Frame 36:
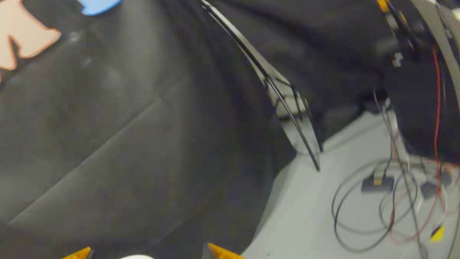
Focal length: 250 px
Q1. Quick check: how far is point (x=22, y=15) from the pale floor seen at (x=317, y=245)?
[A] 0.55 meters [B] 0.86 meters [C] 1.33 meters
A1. [C] 1.33 meters

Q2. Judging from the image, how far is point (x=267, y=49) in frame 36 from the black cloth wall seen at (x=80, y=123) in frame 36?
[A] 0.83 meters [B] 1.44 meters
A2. [A] 0.83 meters

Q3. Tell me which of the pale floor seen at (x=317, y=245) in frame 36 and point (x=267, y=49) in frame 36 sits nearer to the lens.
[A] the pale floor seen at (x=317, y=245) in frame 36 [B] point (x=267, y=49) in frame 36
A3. [A] the pale floor seen at (x=317, y=245) in frame 36

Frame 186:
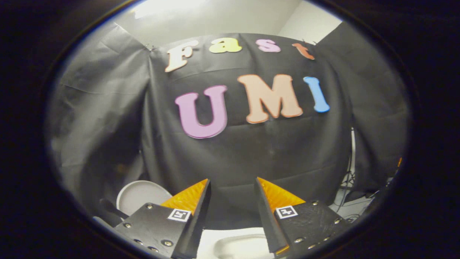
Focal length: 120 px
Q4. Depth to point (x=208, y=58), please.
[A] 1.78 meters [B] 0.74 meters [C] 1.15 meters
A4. [B] 0.74 meters

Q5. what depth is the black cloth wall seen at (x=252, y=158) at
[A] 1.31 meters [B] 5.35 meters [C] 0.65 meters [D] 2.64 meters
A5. [C] 0.65 meters

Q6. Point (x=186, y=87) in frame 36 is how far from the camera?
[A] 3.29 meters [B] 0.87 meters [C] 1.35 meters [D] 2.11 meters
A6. [B] 0.87 meters

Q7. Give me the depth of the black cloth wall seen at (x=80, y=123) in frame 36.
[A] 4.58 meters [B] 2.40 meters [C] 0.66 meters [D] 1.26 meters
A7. [C] 0.66 meters

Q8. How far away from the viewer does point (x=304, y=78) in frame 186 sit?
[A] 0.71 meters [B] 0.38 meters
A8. [A] 0.71 meters

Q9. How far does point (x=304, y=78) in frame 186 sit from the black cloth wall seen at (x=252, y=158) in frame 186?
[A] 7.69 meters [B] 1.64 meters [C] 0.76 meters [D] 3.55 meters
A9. [C] 0.76 meters

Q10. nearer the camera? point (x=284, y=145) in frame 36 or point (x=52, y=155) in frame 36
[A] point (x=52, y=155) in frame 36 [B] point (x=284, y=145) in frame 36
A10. [A] point (x=52, y=155) in frame 36

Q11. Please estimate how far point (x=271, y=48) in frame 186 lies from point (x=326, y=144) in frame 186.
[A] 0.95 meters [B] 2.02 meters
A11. [A] 0.95 meters

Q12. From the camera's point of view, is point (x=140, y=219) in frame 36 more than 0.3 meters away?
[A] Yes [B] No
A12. [A] Yes

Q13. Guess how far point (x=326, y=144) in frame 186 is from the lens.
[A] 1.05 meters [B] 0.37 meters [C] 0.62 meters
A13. [C] 0.62 meters

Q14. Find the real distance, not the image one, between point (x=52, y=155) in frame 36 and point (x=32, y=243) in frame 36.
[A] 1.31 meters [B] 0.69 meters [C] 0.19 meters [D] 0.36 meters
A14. [D] 0.36 meters

